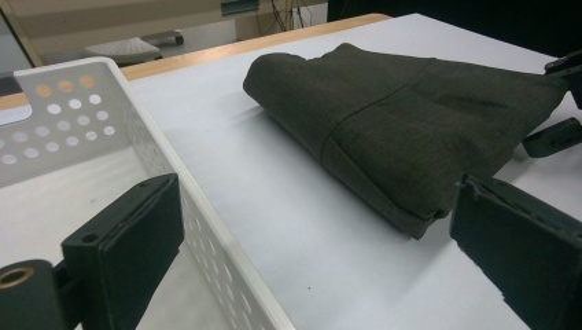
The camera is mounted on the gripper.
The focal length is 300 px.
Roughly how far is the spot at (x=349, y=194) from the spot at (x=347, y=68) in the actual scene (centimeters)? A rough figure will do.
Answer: Roughly 14 centimeters in a straight line.
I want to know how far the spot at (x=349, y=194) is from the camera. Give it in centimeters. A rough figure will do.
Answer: The camera is 25 centimeters from the spot at (x=349, y=194).
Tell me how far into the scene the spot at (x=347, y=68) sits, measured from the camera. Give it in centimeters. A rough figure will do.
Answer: Roughly 31 centimeters from the viewpoint.
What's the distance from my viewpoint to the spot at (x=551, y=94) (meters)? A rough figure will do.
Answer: Somewhere near 0.26 meters.
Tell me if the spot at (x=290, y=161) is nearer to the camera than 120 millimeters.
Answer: no
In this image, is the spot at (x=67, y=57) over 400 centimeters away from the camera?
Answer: no
